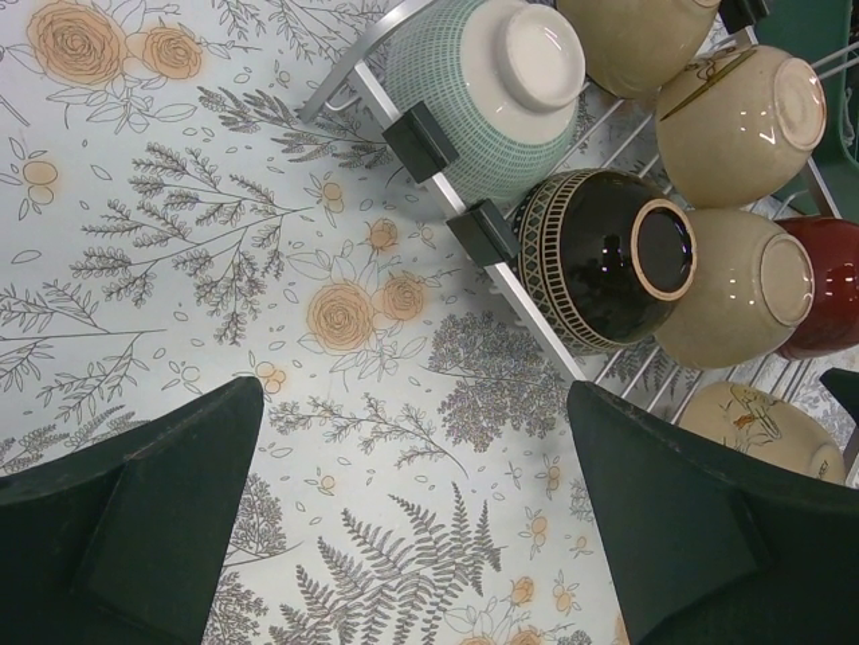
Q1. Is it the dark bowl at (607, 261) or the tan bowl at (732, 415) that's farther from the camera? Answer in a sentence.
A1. Comparing the dark bowl at (607, 261) with the tan bowl at (732, 415), the object at greater depth is the tan bowl.

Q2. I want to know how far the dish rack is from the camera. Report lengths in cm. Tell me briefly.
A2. The camera depth at the dish rack is 23.4 cm.

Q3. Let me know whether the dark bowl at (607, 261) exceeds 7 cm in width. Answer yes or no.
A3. Yes.

